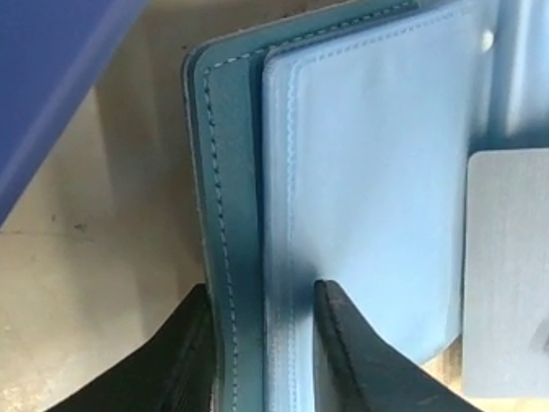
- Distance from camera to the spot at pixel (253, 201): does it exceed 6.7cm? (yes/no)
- Yes.
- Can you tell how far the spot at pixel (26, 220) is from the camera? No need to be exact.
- 13cm.
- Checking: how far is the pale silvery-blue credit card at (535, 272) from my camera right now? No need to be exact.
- 18cm.
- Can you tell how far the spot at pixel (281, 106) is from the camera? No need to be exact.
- 12cm.
